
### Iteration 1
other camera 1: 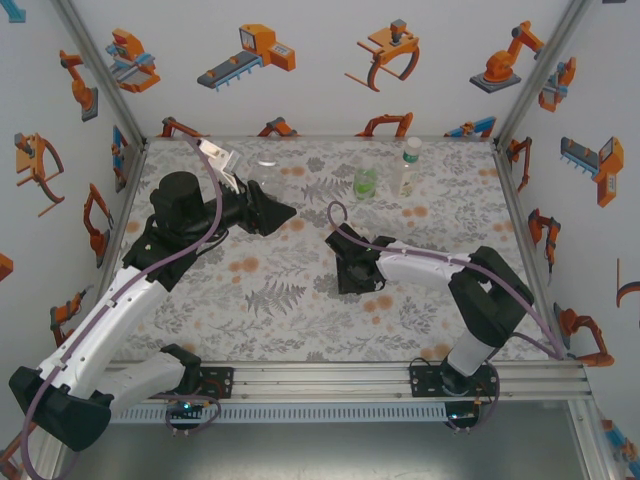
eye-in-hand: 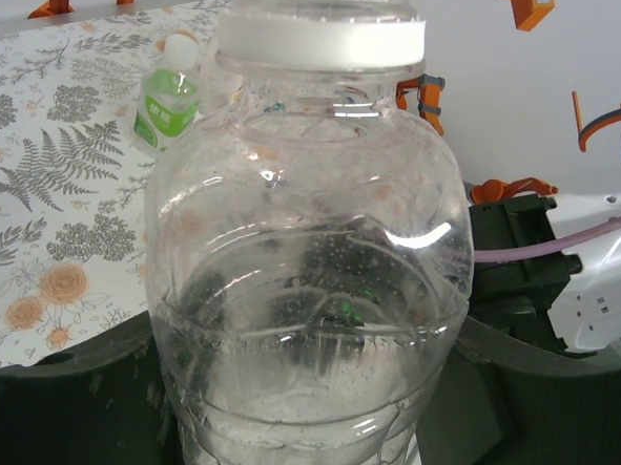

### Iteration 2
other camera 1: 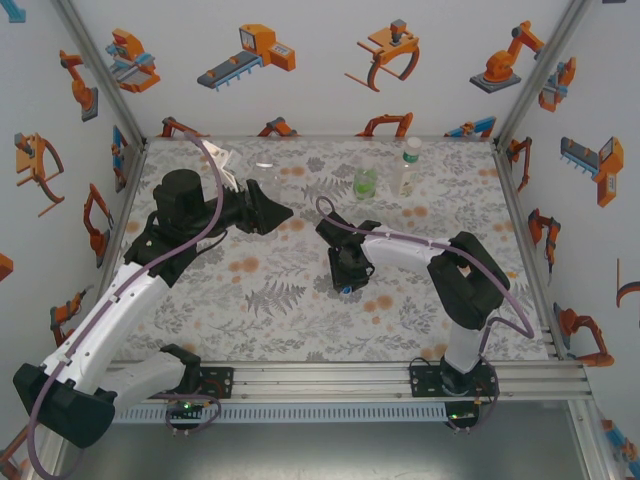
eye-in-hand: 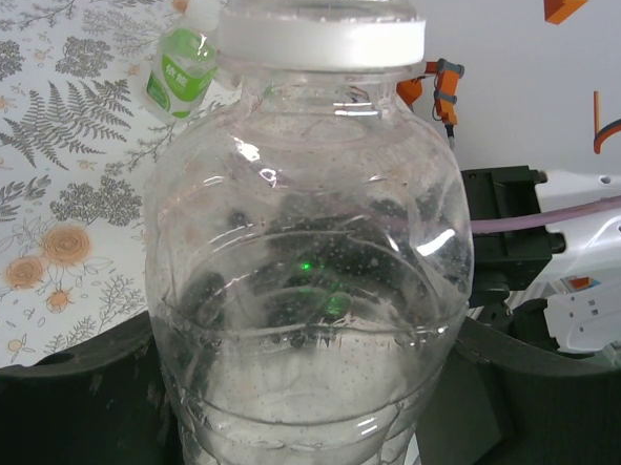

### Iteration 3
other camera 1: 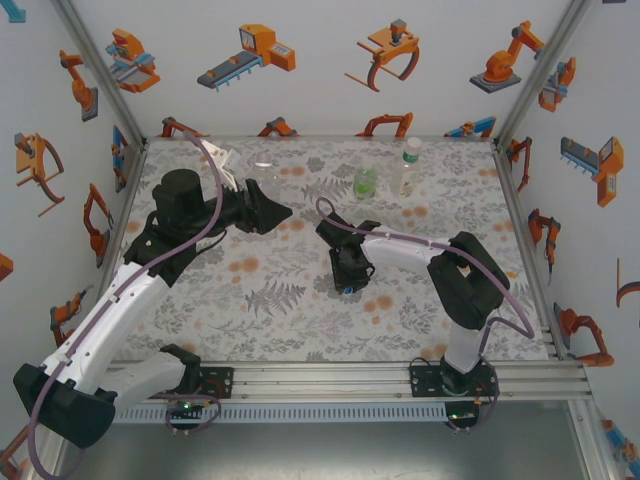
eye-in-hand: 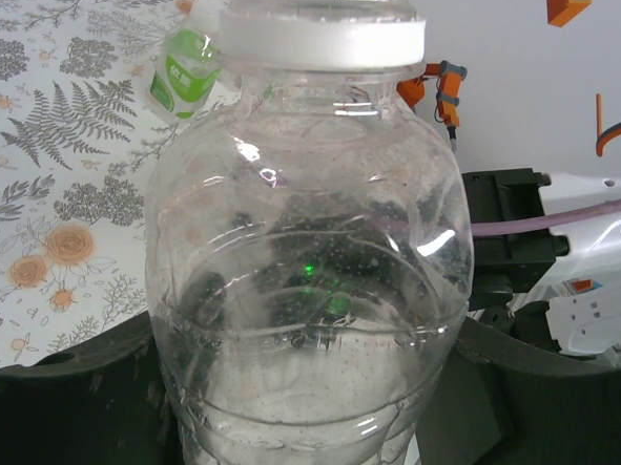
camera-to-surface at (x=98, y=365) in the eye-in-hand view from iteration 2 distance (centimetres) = 7
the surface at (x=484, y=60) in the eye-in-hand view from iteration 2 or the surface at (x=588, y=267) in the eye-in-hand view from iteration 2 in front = surface at (x=588, y=267) in the eye-in-hand view from iteration 2
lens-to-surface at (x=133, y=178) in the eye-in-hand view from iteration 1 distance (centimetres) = 49
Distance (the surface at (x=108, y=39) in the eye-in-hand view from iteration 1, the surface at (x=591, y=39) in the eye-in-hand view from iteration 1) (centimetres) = 70
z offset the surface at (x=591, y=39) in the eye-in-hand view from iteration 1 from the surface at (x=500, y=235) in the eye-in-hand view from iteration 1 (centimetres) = 33
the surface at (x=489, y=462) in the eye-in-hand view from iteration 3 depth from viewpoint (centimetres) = 7
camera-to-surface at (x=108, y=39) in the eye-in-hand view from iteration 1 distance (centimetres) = 58
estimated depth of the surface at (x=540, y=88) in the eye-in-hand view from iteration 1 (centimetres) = 68
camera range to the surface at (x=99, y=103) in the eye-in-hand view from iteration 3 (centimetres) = 47
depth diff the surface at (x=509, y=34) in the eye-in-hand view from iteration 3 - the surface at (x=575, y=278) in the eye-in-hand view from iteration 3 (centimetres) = 42
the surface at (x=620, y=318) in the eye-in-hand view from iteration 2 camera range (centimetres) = 42
